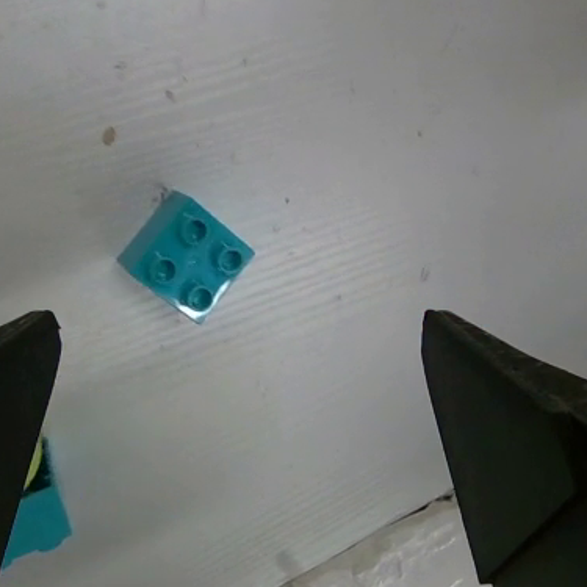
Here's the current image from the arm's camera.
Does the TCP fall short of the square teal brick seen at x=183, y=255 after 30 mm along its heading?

Yes.

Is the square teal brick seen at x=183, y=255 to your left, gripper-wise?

Yes.

